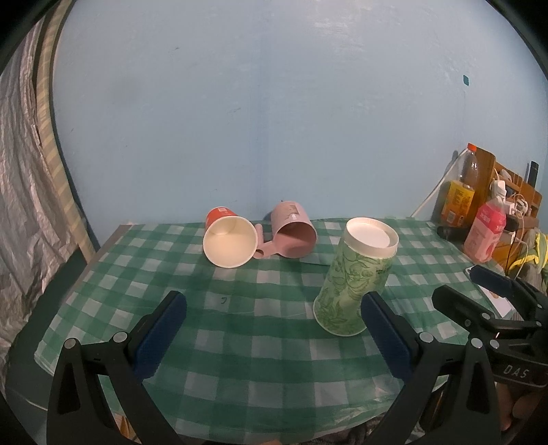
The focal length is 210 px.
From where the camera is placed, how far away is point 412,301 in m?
0.273

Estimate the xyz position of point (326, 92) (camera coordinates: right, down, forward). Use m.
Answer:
(0.106, -0.273, 0.339)

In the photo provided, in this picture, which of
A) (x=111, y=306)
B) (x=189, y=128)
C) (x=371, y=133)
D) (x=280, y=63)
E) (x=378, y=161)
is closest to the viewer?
(x=111, y=306)

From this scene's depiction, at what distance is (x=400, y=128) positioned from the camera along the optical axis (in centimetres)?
38.0

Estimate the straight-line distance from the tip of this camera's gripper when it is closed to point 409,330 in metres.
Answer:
0.086

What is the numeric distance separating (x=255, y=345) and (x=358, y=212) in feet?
1.310

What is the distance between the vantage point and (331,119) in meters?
0.371

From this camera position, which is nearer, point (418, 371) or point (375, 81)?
point (418, 371)

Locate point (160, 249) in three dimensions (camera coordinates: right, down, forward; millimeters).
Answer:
(-217, 35, 367)

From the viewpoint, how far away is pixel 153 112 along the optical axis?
1.072 ft

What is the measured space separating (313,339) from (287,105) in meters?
0.394

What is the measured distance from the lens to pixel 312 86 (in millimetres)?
333

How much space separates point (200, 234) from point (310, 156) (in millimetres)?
278

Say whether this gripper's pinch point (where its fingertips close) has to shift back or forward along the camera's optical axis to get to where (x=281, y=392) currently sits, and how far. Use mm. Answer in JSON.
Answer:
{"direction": "forward", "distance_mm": 42}

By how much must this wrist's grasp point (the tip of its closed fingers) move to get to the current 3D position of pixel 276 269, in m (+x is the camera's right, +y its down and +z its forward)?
(0.006, 0.028, 0.210)

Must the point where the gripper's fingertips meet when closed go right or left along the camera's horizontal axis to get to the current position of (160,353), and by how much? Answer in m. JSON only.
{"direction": "left", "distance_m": 0.048}

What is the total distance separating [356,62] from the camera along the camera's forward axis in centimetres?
30.1

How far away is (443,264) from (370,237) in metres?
0.323

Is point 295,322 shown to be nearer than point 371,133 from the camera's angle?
Yes

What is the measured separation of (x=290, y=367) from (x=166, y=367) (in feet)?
0.468

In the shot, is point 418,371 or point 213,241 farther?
point 213,241

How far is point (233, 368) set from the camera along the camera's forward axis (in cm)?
19.3

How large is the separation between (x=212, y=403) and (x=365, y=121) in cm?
53.3

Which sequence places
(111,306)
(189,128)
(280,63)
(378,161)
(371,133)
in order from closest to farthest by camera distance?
1. (111,306)
2. (280,63)
3. (189,128)
4. (371,133)
5. (378,161)

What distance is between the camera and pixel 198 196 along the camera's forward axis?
43.4 centimetres

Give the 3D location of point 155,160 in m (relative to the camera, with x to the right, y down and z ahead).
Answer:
(-0.250, -0.150, 0.380)

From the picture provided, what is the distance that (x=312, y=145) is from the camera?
0.400 meters
